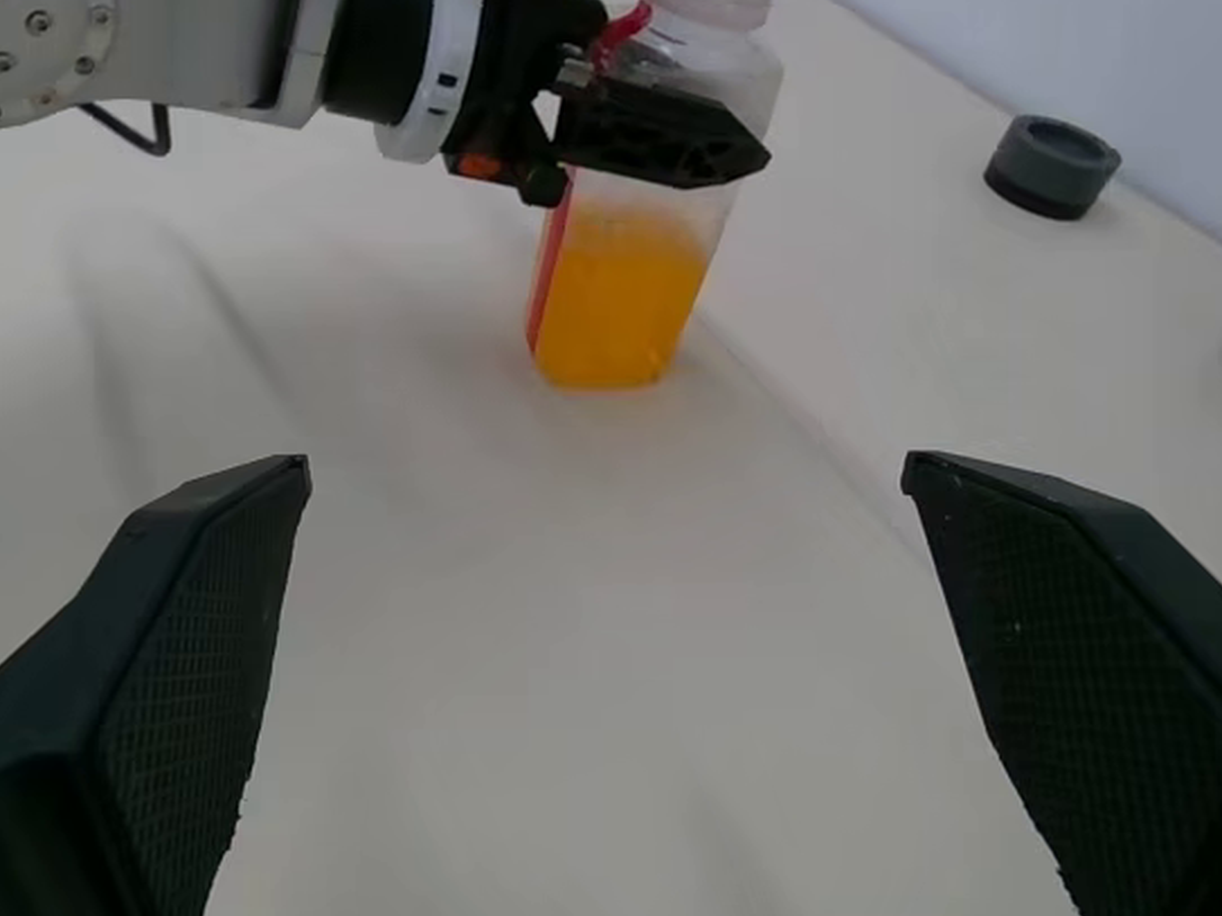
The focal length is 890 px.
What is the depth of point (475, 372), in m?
0.329
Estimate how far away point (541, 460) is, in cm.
30.2
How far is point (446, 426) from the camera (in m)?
0.307
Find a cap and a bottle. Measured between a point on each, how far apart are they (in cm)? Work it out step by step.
Cap: pixel (1054, 165), depth: about 47.9 cm
Bottle: pixel (629, 244), depth: about 28.8 cm
Offset in the image plane: about 27.0 cm
Depth offset = 47.9 - 28.8 = 19.1 cm
Distance = sqrt(offset in the image plane^2 + depth offset^2) = sqrt(27.0^2 + 19.1^2) = 33.1 cm
